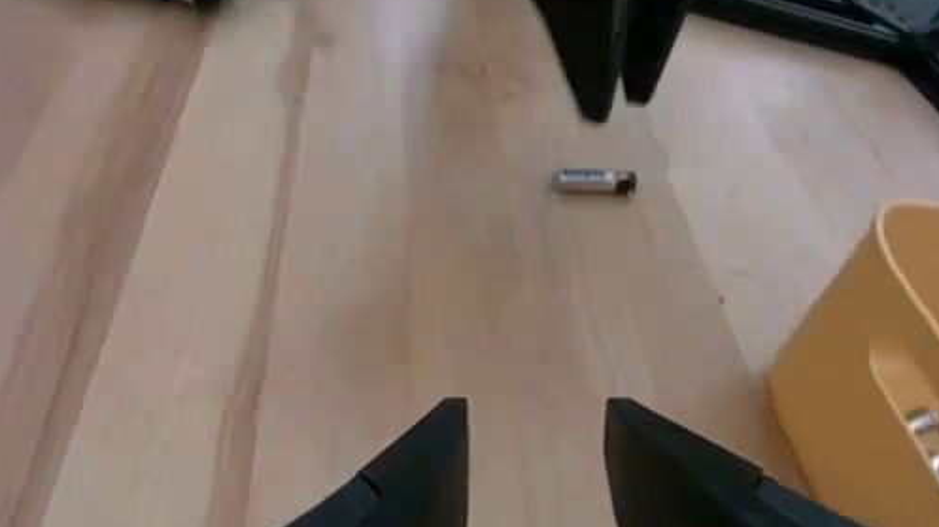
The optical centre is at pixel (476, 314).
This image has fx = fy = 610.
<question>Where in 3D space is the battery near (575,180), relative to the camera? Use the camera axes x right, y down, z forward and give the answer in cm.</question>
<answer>[4.6, -6.4, 29.1]</answer>
